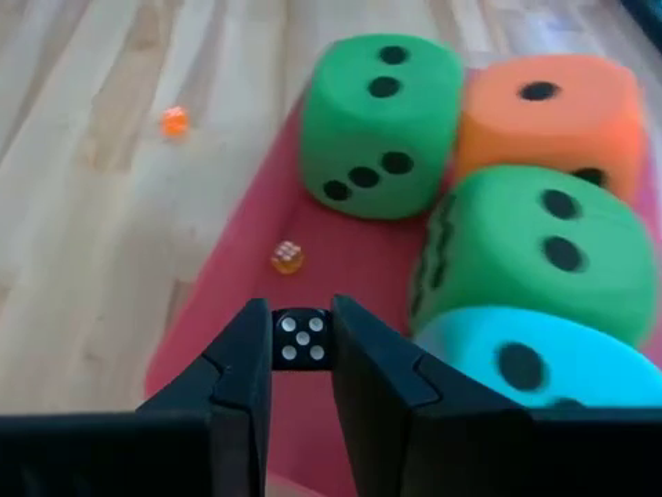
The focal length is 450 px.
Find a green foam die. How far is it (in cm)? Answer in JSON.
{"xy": [379, 124], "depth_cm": 21.7}
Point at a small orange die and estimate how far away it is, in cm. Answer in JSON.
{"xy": [288, 256], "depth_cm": 25.0}
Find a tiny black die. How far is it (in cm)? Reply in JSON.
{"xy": [301, 343], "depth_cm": 9.8}
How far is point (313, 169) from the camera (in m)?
0.25
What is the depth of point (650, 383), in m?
0.15
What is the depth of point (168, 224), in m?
0.28
